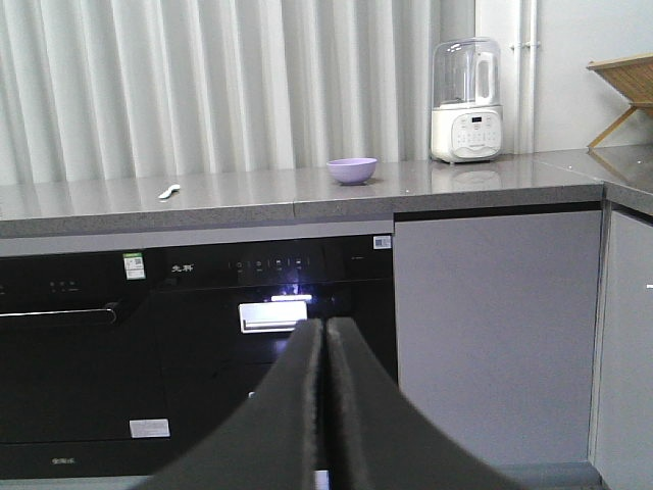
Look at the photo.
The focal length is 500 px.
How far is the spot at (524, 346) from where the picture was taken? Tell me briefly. Depth: 1.20 metres.
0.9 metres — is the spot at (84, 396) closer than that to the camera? No
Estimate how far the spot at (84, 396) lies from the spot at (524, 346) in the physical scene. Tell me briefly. Best guess: 1.08 metres.
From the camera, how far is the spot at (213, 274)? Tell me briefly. Approximately 1.22 metres.
